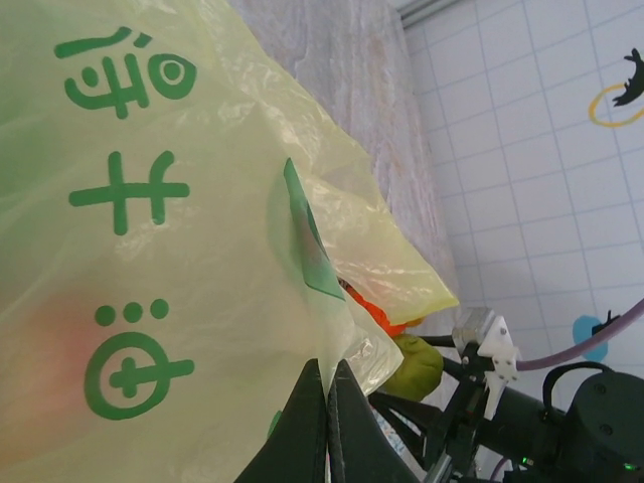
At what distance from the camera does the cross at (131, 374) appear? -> 167mm.
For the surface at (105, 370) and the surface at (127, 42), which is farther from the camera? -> The surface at (127, 42).
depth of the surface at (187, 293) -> 187mm.
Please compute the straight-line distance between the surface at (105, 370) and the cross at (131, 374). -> 10mm.
